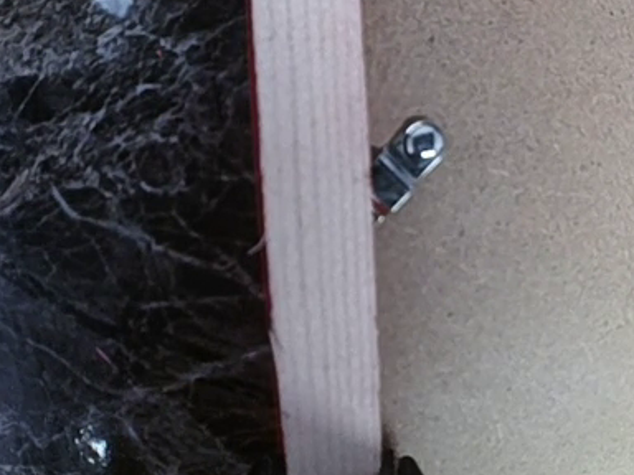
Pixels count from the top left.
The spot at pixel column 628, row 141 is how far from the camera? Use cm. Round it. 9
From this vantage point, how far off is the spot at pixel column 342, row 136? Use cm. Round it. 8
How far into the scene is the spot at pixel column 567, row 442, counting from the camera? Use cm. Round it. 11
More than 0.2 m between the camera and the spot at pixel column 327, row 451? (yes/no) No.
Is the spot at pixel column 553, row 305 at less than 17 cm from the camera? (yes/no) Yes.
